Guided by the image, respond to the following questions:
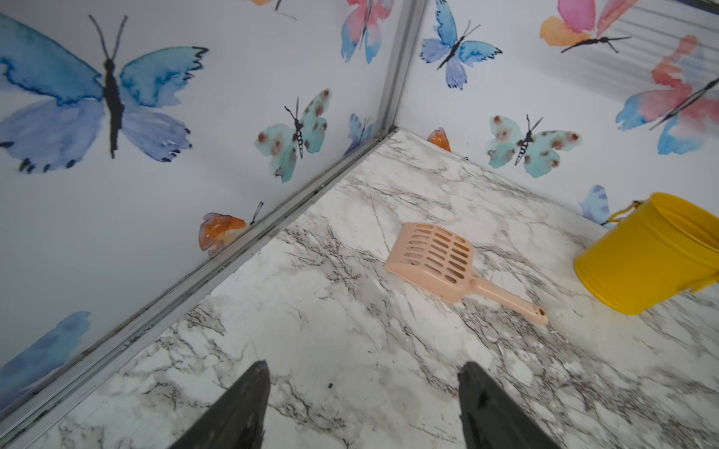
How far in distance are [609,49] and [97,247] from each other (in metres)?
0.631

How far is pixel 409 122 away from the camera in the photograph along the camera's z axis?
53.5 cm

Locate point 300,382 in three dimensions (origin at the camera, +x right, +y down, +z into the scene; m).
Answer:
(-0.051, 0.119, 0.207)

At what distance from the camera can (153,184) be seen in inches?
8.67

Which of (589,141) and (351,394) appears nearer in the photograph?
(351,394)

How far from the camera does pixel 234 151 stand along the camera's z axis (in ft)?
0.904

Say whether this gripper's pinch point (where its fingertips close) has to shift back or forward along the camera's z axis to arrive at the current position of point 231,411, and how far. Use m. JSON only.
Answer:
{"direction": "back", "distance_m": 0.025}

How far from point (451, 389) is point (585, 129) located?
442 millimetres

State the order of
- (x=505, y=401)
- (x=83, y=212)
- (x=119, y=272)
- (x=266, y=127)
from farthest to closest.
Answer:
(x=266, y=127) > (x=119, y=272) > (x=83, y=212) > (x=505, y=401)

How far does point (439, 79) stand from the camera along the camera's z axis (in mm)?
467

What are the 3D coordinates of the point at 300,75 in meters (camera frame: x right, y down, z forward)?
(-0.075, -0.174, 0.305)

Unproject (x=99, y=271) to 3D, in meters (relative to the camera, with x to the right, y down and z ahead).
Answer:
(-0.224, 0.034, 0.213)

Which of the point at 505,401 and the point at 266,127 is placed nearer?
the point at 505,401

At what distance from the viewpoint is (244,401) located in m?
0.077

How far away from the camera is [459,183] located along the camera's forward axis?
17.12 inches

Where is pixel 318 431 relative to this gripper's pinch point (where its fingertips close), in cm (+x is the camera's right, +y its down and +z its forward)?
(-3.3, 9.2, 9.4)

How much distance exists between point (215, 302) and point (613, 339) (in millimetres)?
434

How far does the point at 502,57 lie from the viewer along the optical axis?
16.08 inches

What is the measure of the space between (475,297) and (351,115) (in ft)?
1.108

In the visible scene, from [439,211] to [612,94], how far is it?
0.304 meters

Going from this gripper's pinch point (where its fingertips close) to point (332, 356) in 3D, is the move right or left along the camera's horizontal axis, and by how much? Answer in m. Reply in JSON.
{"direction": "left", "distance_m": 0.027}

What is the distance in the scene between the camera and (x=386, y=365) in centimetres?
22.8

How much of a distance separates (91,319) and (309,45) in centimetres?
33.7

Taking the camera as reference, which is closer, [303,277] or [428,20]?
[303,277]

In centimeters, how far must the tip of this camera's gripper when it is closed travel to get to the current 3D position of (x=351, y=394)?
13.8

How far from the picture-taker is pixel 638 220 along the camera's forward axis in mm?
288

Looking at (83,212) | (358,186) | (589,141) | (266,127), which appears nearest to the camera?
(83,212)
